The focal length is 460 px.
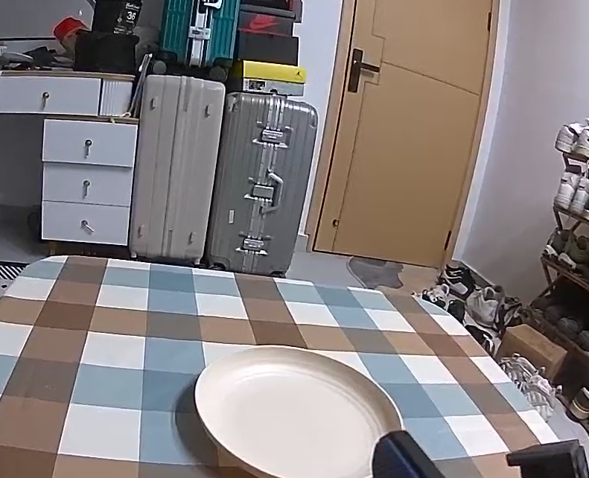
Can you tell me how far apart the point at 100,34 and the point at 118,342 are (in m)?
1.398

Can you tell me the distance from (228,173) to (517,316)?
139.8 centimetres

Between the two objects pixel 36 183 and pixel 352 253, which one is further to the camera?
pixel 352 253

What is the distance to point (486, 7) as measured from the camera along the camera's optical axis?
228.8 cm

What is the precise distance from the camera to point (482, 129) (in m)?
2.512

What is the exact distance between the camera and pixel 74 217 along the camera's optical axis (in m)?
1.595

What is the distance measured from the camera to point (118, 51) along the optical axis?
4.930 feet

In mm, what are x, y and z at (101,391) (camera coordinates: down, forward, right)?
(141, 380, -176)

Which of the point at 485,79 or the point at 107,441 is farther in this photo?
the point at 485,79

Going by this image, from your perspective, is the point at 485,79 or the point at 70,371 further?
the point at 485,79

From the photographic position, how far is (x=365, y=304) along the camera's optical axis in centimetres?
72.6

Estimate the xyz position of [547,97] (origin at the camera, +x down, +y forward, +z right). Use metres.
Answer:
(-0.767, 2.094, 1.382)

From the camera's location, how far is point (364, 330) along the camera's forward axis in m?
0.642

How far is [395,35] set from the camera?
7.249 ft

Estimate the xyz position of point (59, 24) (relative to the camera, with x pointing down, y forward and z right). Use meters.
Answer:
(-0.934, 1.580, -0.901)

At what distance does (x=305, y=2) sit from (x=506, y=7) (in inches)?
51.43

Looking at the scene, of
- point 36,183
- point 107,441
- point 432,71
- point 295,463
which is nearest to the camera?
point 107,441

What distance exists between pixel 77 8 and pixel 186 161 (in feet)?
3.100

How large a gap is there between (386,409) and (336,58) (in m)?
2.043

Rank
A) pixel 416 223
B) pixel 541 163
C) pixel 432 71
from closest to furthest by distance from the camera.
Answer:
pixel 541 163
pixel 432 71
pixel 416 223

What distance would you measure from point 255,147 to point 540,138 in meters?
1.564

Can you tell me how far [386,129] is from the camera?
2365 millimetres

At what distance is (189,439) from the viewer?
353 mm
